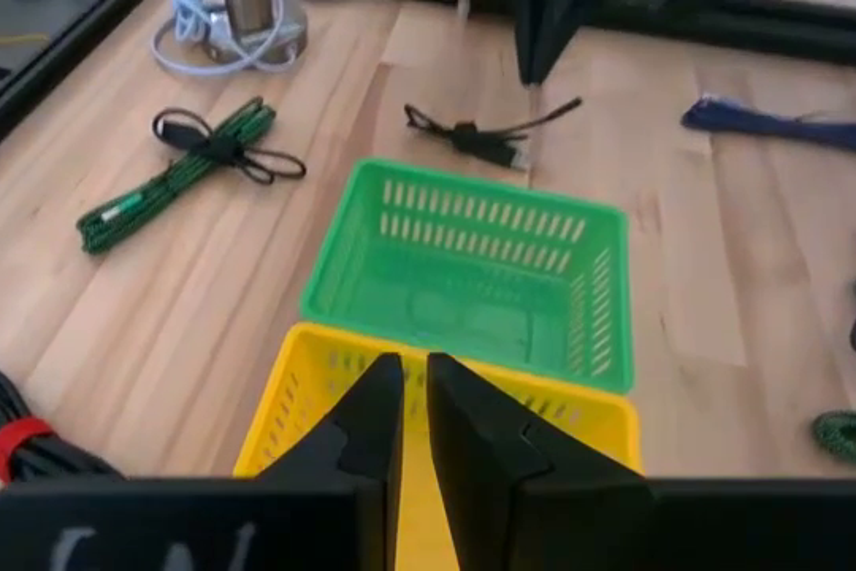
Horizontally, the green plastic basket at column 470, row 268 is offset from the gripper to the right.
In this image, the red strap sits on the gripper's left.
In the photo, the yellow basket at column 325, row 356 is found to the left of the gripper.
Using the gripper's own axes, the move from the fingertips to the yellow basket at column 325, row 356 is 3.1 centimeters left, 5.5 centimeters down and 11.7 centimeters forward.
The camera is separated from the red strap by 23.4 centimeters.
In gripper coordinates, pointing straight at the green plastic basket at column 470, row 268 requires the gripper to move down.
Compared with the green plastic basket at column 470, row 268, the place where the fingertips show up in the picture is lower.
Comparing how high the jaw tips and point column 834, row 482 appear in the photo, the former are higher.
